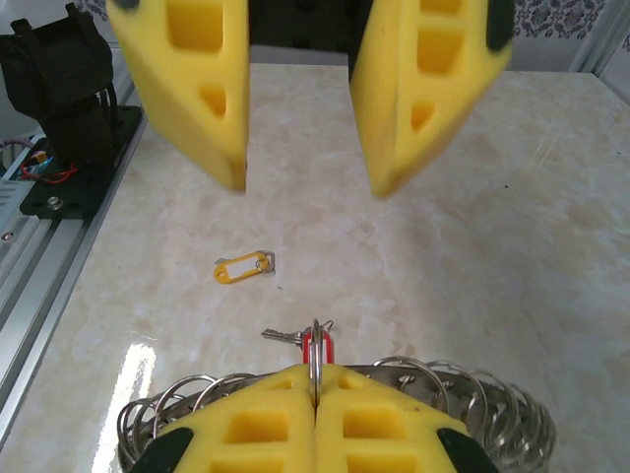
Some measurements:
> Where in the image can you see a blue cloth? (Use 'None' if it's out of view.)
None
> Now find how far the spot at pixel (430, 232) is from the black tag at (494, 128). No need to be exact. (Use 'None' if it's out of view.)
None
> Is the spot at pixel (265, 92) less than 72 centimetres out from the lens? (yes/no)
yes
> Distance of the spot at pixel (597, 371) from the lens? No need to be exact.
about 30 centimetres
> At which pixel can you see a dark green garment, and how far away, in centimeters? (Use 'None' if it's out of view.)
None
